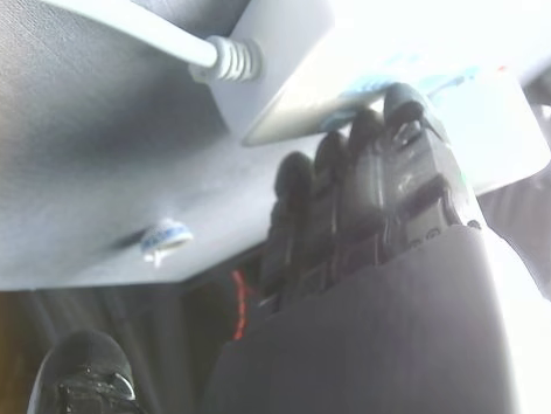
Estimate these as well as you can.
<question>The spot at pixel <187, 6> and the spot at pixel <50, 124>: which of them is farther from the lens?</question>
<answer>spot at pixel <50, 124></answer>
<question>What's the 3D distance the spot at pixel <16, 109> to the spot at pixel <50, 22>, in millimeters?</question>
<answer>38</answer>
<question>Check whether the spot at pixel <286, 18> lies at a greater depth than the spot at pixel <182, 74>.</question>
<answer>nope</answer>
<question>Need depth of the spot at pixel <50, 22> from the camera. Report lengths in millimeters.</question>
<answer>111</answer>
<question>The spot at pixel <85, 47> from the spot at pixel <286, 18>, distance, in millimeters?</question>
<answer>62</answer>
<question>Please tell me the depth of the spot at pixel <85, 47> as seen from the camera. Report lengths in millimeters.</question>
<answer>125</answer>
